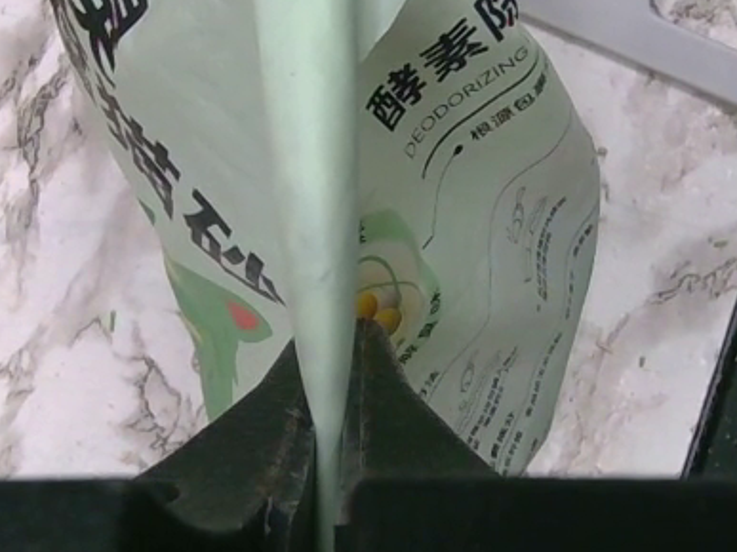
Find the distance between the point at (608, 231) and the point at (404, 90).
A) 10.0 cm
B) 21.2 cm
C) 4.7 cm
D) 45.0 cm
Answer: B
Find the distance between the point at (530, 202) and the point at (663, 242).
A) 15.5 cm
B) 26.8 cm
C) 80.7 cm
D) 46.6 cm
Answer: A
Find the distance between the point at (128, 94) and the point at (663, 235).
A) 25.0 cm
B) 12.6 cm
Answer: A
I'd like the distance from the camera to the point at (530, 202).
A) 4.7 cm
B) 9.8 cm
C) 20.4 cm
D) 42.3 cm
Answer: C
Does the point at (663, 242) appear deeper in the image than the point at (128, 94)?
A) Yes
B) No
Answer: A
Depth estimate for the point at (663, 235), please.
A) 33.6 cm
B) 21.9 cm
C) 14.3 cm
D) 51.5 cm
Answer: A
